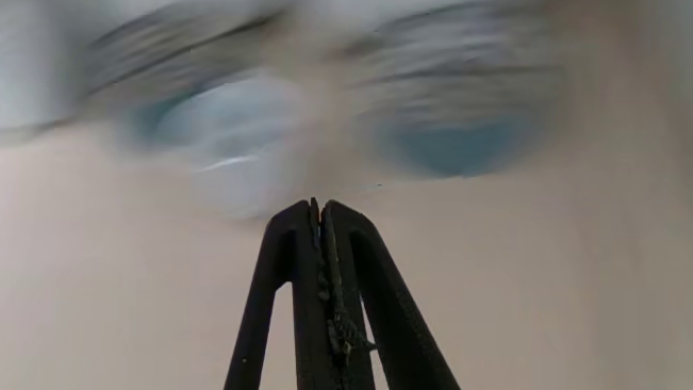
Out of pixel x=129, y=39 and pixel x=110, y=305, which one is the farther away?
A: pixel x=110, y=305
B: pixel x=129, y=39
B: pixel x=129, y=39
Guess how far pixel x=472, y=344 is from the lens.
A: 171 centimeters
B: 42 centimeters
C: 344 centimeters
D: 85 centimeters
B: 42 centimeters
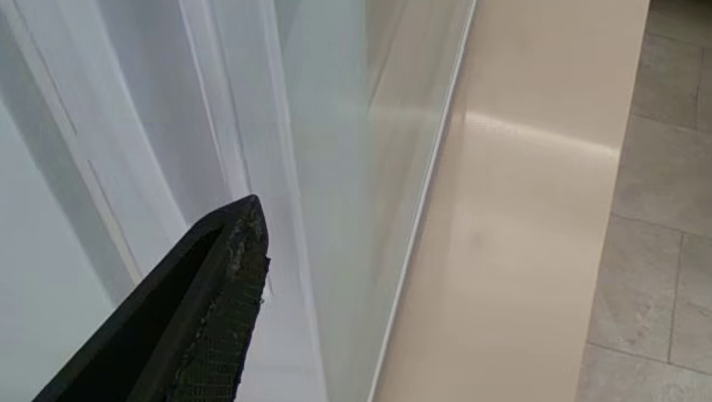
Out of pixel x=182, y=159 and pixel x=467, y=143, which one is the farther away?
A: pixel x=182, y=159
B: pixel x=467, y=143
B: pixel x=467, y=143
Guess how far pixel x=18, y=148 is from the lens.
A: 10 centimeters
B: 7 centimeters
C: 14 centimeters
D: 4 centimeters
C: 14 centimeters
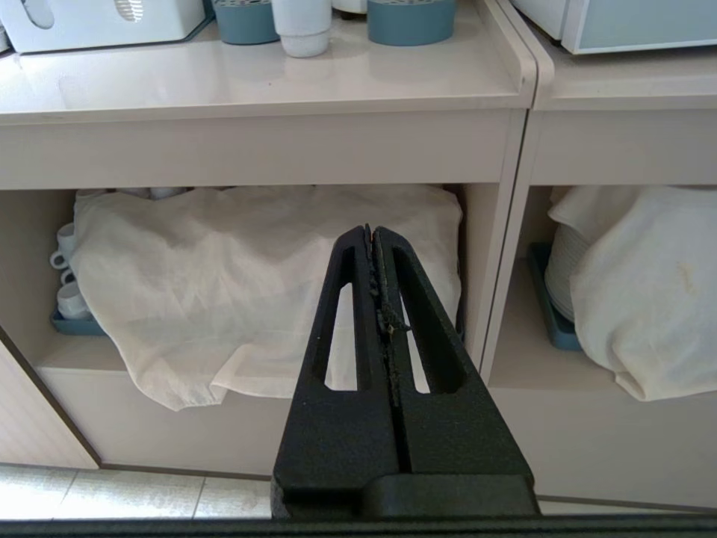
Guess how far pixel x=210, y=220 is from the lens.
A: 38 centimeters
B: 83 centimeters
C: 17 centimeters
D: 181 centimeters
B: 83 centimeters
